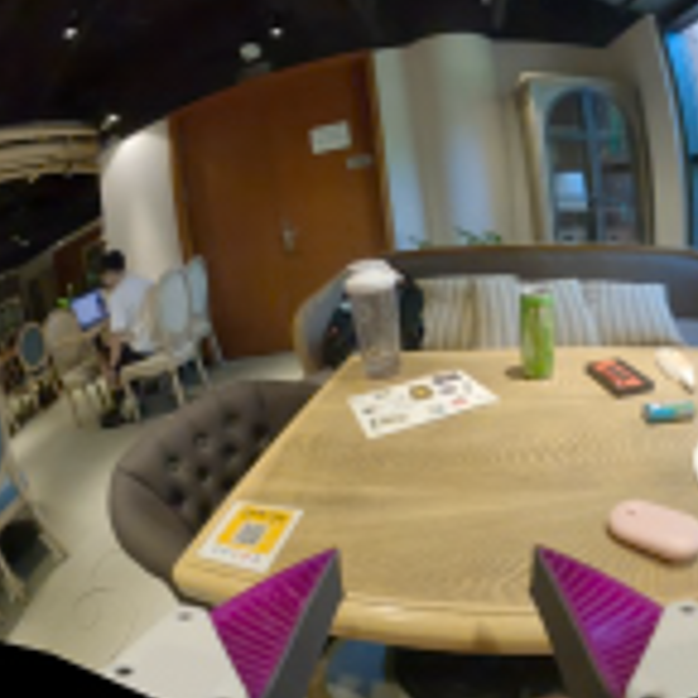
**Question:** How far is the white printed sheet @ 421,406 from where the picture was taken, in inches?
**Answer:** 25.4

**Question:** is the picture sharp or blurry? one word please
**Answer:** blurry

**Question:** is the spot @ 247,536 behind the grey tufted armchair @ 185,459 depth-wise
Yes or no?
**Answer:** no

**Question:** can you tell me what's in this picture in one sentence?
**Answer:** a gripper faces a wooden table with a clear tumbler, a green can and a few small items on it, in a café-like room where someone sits at a laptop in the background.

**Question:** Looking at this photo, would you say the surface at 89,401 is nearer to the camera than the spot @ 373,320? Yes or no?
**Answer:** no

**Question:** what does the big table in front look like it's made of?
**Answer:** it looks like it's made of light-coloured wood.

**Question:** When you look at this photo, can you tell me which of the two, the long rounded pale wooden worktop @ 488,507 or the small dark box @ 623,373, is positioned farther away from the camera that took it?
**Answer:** small dark box

